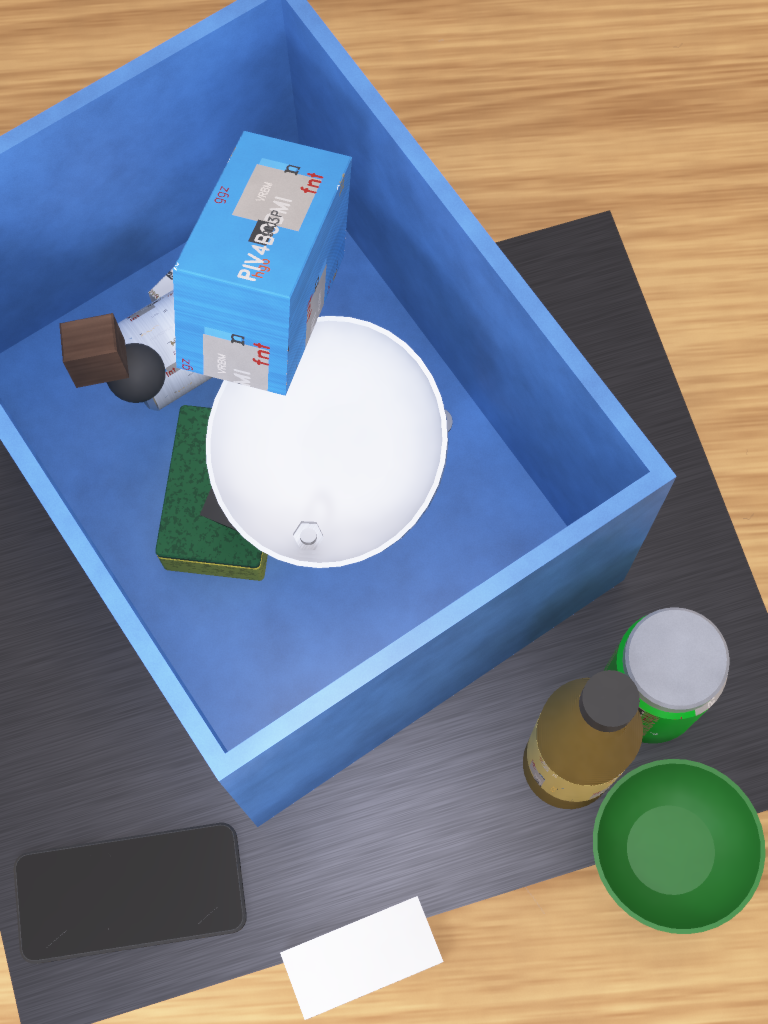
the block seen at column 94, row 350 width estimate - 4.2 centimetres
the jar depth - 93.3 centimetres
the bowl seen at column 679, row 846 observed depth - 101.2 centimetres
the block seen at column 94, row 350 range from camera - 98.0 centimetres
